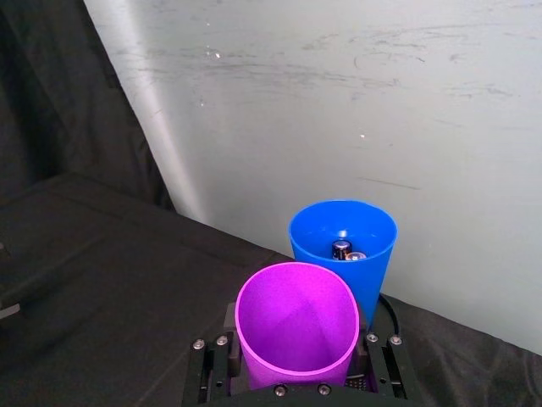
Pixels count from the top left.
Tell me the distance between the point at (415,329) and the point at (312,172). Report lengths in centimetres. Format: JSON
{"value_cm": 44.2}
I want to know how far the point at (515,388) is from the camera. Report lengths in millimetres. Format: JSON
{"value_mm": 274}
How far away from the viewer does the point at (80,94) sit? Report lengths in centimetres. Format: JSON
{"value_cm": 76.6}
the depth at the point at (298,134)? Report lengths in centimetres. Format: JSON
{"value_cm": 68.9}
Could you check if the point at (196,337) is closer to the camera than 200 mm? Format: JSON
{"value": false}
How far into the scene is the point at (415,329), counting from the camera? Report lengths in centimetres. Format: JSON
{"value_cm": 32.8}
